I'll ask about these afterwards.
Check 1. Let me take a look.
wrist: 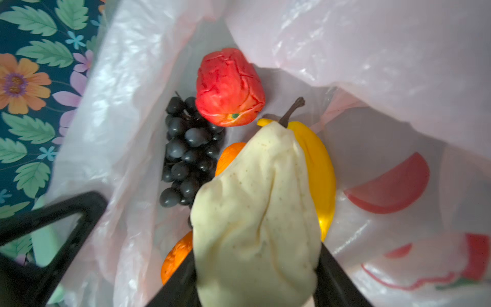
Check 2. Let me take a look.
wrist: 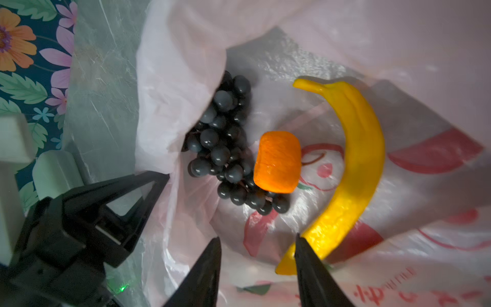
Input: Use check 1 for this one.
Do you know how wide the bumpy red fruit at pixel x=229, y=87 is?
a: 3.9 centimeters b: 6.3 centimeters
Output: b
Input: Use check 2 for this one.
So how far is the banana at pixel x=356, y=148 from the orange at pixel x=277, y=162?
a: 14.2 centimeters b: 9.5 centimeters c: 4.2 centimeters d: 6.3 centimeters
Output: d
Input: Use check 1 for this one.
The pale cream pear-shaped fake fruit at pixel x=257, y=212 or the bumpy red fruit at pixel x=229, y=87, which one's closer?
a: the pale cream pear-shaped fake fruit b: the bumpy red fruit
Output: a
